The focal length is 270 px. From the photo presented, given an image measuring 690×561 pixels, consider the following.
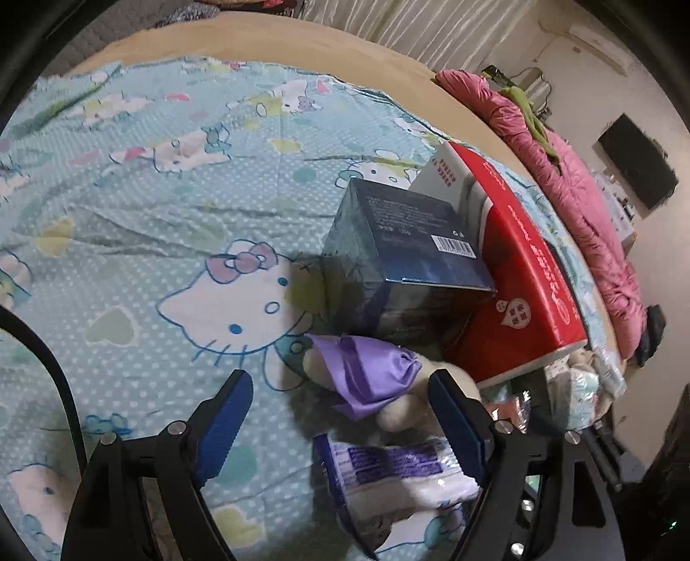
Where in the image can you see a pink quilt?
(582, 181)

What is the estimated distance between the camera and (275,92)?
0.811 ft

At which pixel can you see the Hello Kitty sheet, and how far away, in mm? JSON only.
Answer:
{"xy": [173, 207], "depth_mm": 139}

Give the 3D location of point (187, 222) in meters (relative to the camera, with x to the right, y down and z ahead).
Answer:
(-0.098, -0.050, 0.141)

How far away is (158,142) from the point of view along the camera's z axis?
0.154 meters

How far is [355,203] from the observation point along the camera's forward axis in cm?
12.8

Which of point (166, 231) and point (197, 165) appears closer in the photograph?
point (166, 231)

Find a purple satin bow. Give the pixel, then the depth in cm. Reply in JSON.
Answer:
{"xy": [367, 373], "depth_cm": 9.9}

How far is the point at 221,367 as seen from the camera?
11.6 cm

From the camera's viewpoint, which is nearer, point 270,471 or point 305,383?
point 270,471

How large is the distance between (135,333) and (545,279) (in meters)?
0.222

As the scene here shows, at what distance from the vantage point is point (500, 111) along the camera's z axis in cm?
65.1

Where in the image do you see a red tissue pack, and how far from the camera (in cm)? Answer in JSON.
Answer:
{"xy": [526, 281], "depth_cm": 11.8}

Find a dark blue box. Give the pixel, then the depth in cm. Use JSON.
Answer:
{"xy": [406, 255], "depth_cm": 11.3}

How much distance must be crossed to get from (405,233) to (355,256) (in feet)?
0.088

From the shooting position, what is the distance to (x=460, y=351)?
157mm

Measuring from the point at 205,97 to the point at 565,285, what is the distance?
38.6 cm

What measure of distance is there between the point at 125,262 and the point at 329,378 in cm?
13.2

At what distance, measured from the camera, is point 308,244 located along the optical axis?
17.8 cm

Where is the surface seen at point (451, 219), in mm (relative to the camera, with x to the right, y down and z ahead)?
(67, -51, 148)

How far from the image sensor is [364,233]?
0.387 ft

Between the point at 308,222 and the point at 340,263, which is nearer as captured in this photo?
the point at 340,263
